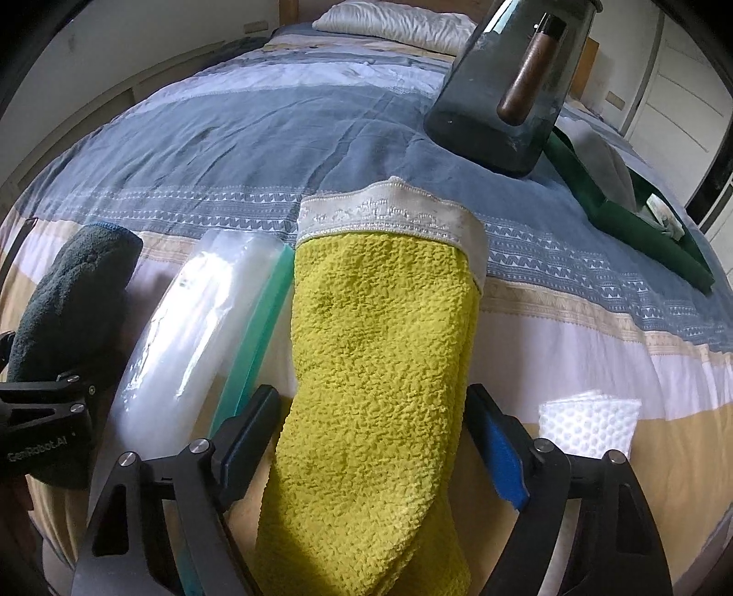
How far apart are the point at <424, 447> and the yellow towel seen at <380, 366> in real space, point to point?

2.6 centimetres

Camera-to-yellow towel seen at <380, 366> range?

8.2 centimetres

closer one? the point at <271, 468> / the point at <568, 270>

the point at <271, 468>

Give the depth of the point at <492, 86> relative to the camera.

16.8 centimetres

